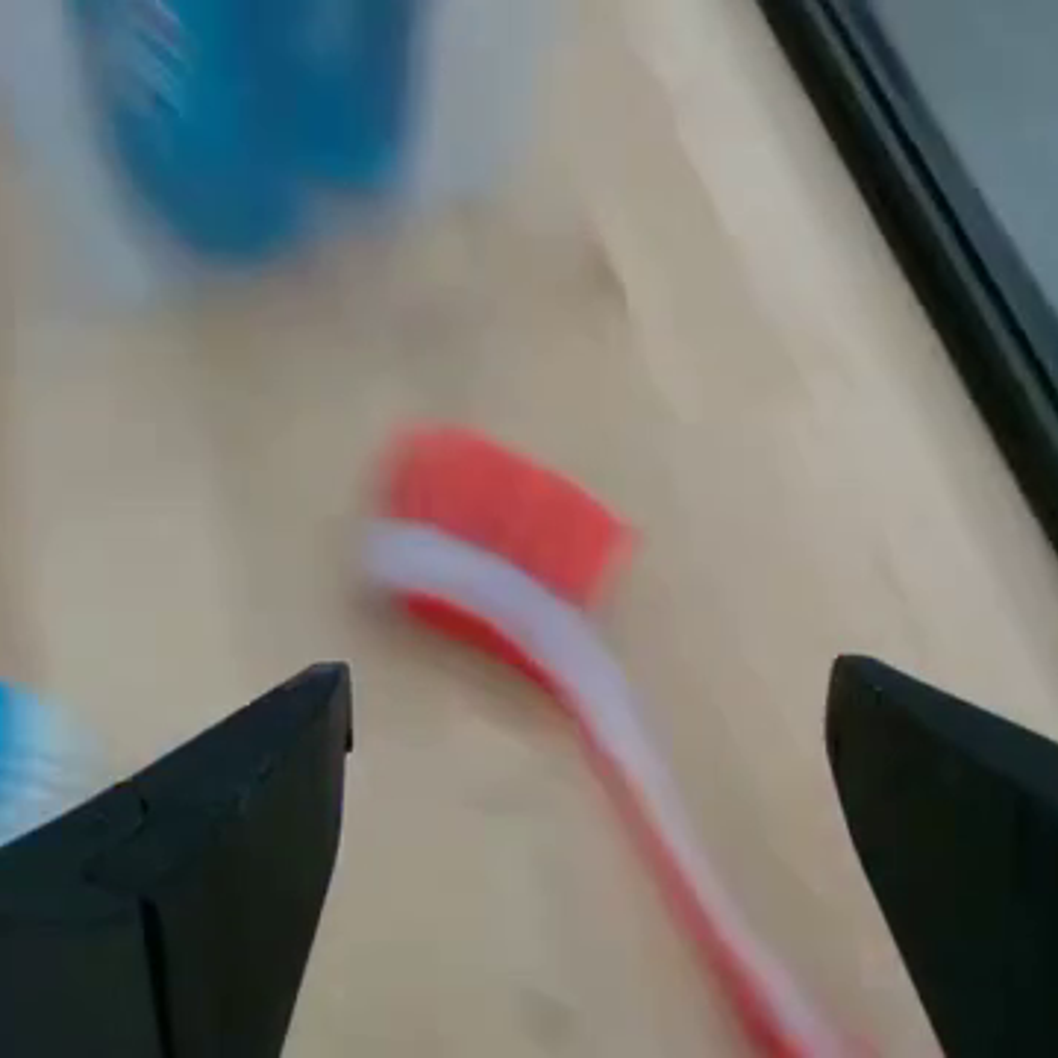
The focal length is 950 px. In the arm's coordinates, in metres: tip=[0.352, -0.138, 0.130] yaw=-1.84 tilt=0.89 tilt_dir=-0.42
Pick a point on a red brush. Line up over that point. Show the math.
Red brush: pixel (530, 624)
Spot straight below the gripper: (431, 888)
Gap right in the picture ≈ 0.022 m
Gap up in the picture ≈ 0.064 m
Picture right, in the arm's axes = (cos(yaw), sin(yaw)) = (cos(-1.84), sin(-1.84)) = (-0.266, -0.964)
Picture up, in the arm's axes = (-sin(yaw), cos(yaw)) = (0.964, -0.266)
Move = gap right × picture right + gap up × picture up = 0.022 × (-0.266, -0.964) + 0.064 × (0.964, -0.266) = (0.056, -0.038) m
Target = tip + move = (0.352, -0.138) + (0.056, -0.038) = (0.408, -0.176) m
Length of the move = √(0.056² + (-0.038)²) = 0.068 m
Lined up before moving (within 0.02 m)? 0.068 ≥ 0.02, so no
